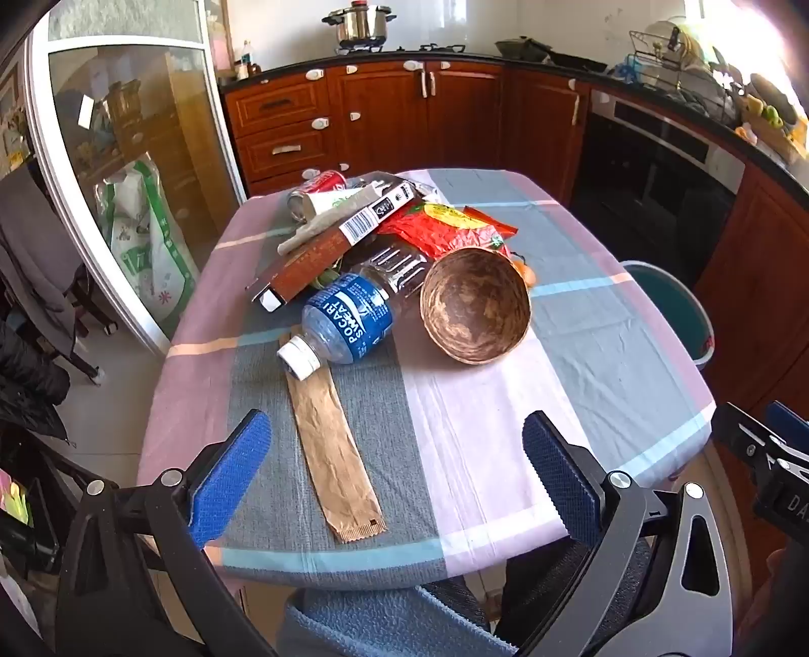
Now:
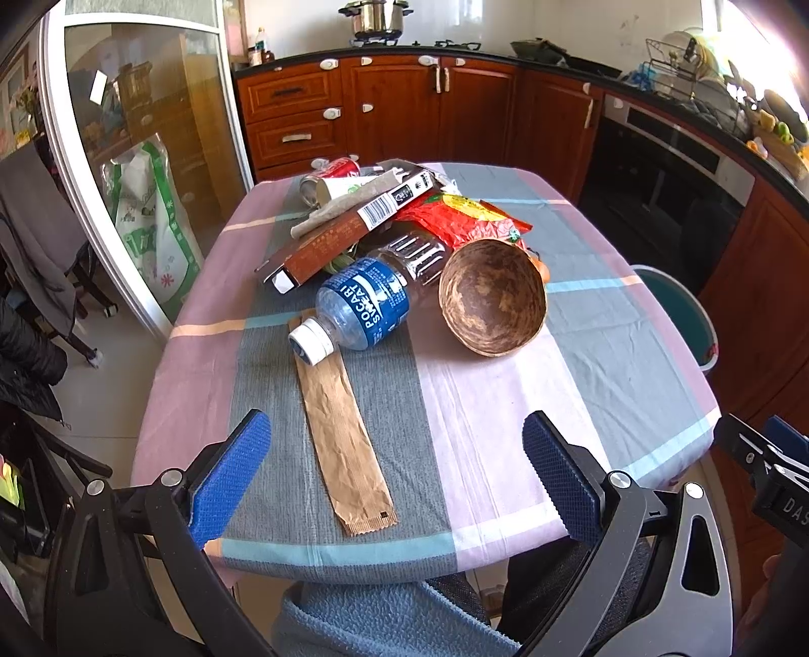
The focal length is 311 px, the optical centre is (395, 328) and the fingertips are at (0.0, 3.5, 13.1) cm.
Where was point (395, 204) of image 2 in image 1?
[376, 218]
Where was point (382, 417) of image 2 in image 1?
[370, 428]
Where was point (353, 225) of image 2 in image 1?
[335, 241]
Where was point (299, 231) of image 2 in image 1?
[285, 249]
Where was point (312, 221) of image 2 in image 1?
[298, 238]
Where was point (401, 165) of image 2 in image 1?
[382, 177]
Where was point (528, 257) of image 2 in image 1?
[510, 263]
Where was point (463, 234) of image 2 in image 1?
[444, 244]
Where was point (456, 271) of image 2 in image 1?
[438, 281]
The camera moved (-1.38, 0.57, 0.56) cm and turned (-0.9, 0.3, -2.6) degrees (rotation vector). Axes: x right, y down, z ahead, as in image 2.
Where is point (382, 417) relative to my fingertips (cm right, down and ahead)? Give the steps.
Same point in image 1: (370, 428)
Lens distortion: small
With the camera's turn undone = (370, 428) rotated by (0.9, -0.3, 2.6) degrees = (364, 421)
Shift in x = 364 − 382 = -18 px
Pixels from centre = 364 − 395 = -31 px
Depth = (focal length × move right − pixels from centre × move ahead) ÷ shift = (311 × (-1.38) − (-31) × 0.56) ÷ (-18) = (-429.18 − (-17.36)) ÷ (-18) = -411.82 ÷ (-18) = 22.9 cm
Right of the camera ≈ -1.0 cm
Down from the camera ≈ 6.7 cm
From the fingertips = (right, down, depth) − fingertips = (-1.0, 6.7, 22.9) − (0.0, 3.5, 13.1) = (-1.0, 3.2, 9.8) cm
Between the fingers? no
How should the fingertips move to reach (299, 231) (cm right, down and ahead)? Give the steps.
Same point in image 1: (285, 249)
Lens distortion: too large to triangulate
Depth by eye ≈ 30.4 cm
Right of the camera ≈ -10.0 cm
Down from the camera ≈ -10.1 cm
From the fingertips = (right, down, depth) − fingertips = (-10.0, -10.1, 30.4) − (0.0, 3.5, 13.1) = (-10.0, -13.6, 17.3) cm
Between the fingers? no
